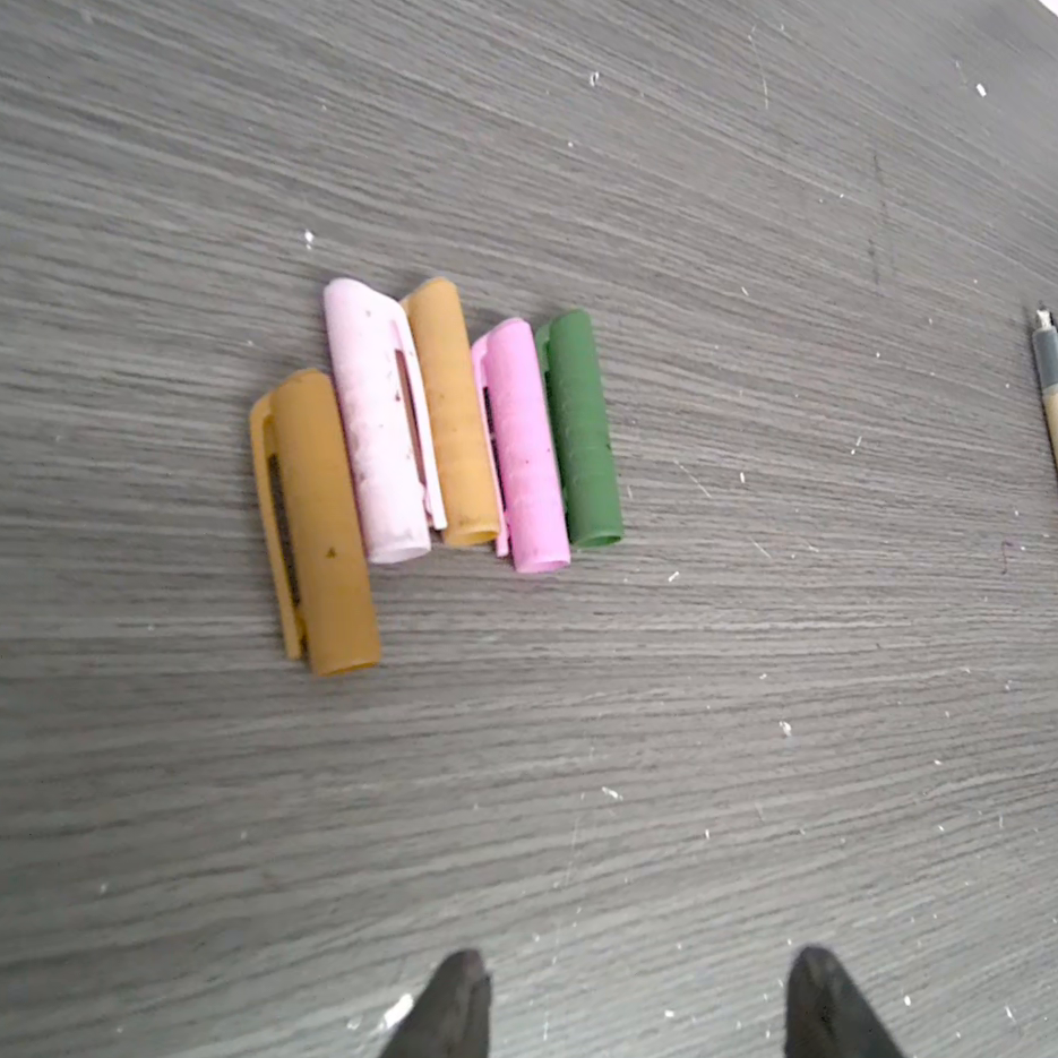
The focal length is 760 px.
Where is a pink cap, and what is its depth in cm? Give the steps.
Position in the image: (533, 522)
Edge pixels: (500, 324), (537, 572)
Apparent size = sqrt((537 - 500)^2 + (572 - 324)^2) = 251 px
Real size ≈ 5.8 cm
Distance = focal length * real size / apparent size = 760 * 5.8 / 251 = 17.6 cm
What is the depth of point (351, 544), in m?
0.152
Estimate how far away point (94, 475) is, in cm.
14.1
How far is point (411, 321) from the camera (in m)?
0.174
